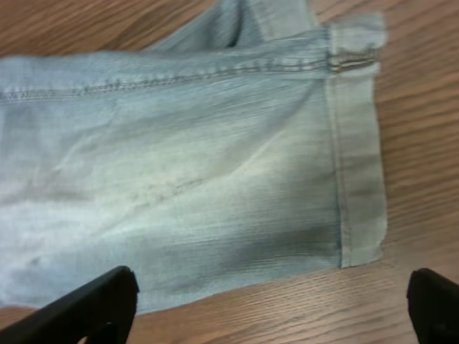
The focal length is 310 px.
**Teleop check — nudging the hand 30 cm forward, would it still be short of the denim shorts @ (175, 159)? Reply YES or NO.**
NO

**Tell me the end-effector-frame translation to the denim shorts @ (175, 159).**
left 8.0 cm / down 2.6 cm / forward 16.3 cm

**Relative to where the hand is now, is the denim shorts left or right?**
left

